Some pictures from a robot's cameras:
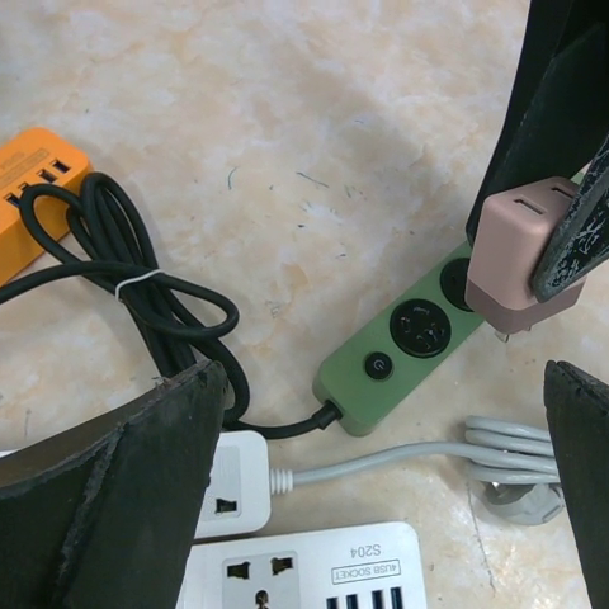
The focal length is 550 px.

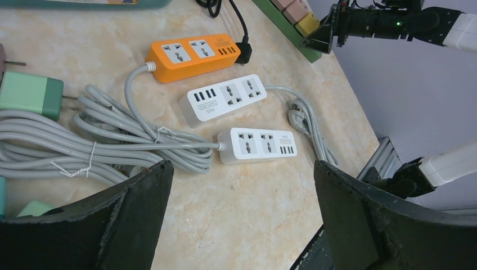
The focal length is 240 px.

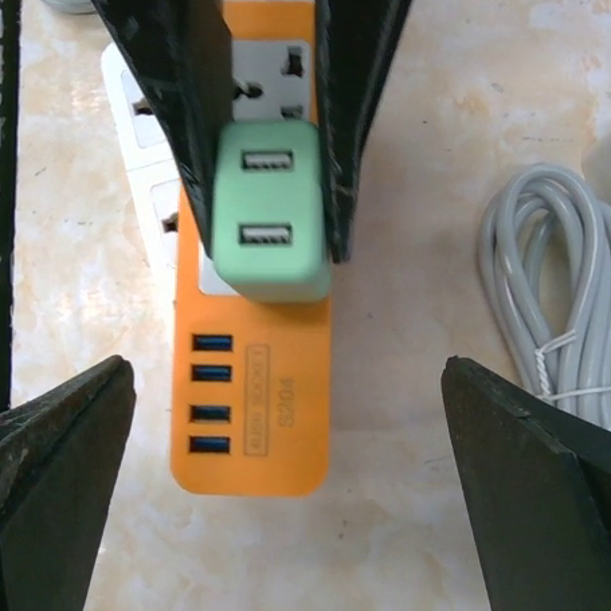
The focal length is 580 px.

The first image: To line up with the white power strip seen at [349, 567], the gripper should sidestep left.
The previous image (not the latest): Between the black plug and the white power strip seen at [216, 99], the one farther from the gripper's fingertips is the black plug.
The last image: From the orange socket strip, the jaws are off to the right as seen in the photo.
